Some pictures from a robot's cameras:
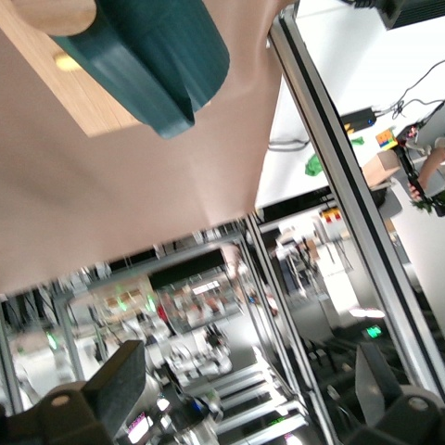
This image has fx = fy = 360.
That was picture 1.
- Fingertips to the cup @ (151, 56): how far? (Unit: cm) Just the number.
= 15.7
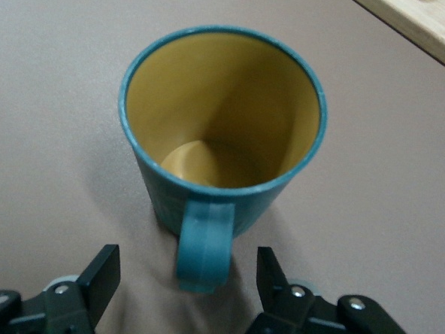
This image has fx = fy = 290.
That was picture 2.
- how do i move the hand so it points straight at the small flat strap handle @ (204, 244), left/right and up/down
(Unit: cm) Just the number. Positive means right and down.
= [1.0, -3.9]
